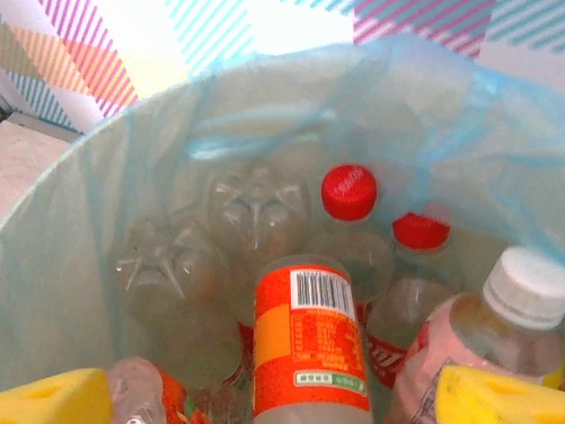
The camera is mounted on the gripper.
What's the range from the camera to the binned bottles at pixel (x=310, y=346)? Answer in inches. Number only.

8.1

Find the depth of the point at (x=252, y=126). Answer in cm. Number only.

24.9

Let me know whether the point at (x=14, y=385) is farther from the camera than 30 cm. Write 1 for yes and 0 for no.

0

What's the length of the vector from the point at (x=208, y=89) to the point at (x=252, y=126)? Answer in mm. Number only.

34

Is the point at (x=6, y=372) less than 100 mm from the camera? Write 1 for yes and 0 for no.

0

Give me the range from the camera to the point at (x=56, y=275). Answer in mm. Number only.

207

